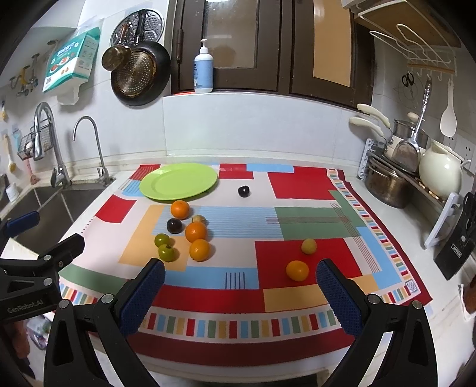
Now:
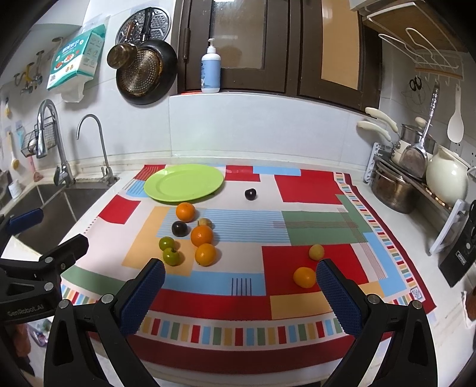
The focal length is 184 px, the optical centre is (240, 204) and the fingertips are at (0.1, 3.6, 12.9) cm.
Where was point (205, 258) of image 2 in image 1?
[199, 253]
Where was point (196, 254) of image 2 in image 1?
[191, 250]
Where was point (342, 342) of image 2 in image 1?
[336, 335]
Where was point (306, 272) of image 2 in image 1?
[299, 265]
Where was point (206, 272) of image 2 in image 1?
[201, 267]
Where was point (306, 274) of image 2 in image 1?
[298, 268]
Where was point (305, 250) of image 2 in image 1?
[298, 244]
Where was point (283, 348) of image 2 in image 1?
[277, 340]
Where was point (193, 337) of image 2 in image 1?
[188, 330]
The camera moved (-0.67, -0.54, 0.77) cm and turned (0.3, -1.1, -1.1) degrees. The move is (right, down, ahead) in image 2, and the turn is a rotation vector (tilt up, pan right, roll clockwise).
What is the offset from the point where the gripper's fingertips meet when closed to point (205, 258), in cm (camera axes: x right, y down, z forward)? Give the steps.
In image 1: (199, 253)
Lens distortion: small
With the camera's turn undone = (199, 253) rotated by (-0.3, 1.1, 1.1) degrees = (202, 253)
Shift in y = 253 − 258 = -5 px, too small to triangulate
Estimated depth ≈ 26.6 cm
Right of the camera ≈ -5.2 cm
Down from the camera ≈ 8.1 cm
From the fingertips = (right, down, depth) − fingertips = (-5.2, 8.1, 26.6) − (0.1, 3.6, 12.9) = (-5.3, 4.5, 13.7) cm
If I closed now, would that point be between the fingertips? no
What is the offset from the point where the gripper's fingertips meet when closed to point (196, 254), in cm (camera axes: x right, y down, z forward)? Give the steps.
In image 1: (191, 250)
Lens distortion: small
With the camera's turn undone = (191, 250) rotated by (-0.3, 1.1, 1.1) degrees = (194, 250)
Shift in y = 250 − 254 = -4 px, too small to triangulate
Estimated depth ≈ 27.2 cm
Right of the camera ≈ -6.8 cm
Down from the camera ≈ 7.7 cm
From the fingertips = (right, down, depth) − fingertips = (-6.8, 7.7, 27.2) − (0.1, 3.6, 12.9) = (-6.9, 4.1, 14.3) cm
If I closed now, would that point be between the fingertips? no
